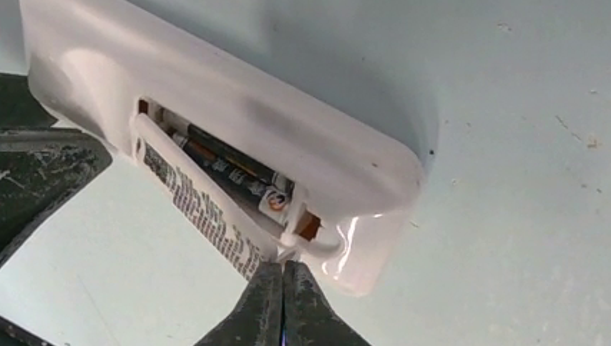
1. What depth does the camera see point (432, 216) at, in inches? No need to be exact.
6
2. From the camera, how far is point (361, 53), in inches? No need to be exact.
6
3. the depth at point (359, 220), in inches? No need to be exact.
6
